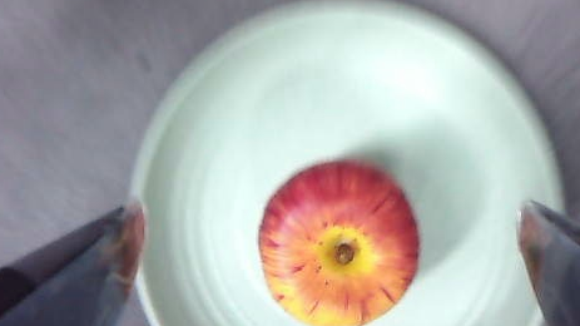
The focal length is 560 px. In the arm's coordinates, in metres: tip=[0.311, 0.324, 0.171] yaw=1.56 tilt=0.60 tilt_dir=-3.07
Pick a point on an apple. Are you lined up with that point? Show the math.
Apple: at (340, 243)
Spot straight below the gripper: (343, 223)
Error right in the image: about -0.002 m
Error up in the image: about -0.007 m
Image right, in the arm's axes = (cos(yaw), sin(yaw)) = (cos(1.56), sin(1.56)) = (0.011, 1.000)
Image up, in the arm's axes = (-sin(yaw), cos(yaw)) = (-1.000, 0.011)
Move = error right * image right + error up * image up = -0.002 * (0.011, 1.000) + (-0.007) * (-1.000, 0.011) = (0.007, -0.002) m
New position = tip + move = (0.311, 0.324) + (0.007, -0.002) = (0.318, 0.322) m
Distance to move = sqrt(0.007^2 + (-0.002)^2) = 0.007 m
Lined up (within 0.02 m)? 0.007 < 0.02, so yes
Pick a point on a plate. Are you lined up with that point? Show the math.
Plate: at (300, 98)
Spot straight below the gripper: (343, 223)
Error right in the image: about -0.025 m
Error up in the image: about 0.064 m
Image right, in the arm's axes = (cos(yaw), sin(yaw)) = (cos(1.56), sin(1.56)) = (0.011, 1.000)
Image up, in the arm's axes = (-sin(yaw), cos(yaw)) = (-1.000, 0.011)
Move = error right * image right + error up * image up = -0.025 * (0.011, 1.000) + 0.064 * (-1.000, 0.011) = (-0.064, -0.024) m
New position = tip + move = (0.311, 0.324) + (-0.064, -0.024) = (0.247, 0.300) m
Distance to move = sqrt((-0.064)^2 + (-0.024)^2) = 0.068 m
Lined up (within 0.02 m)? 0.068 >= 0.02, so no
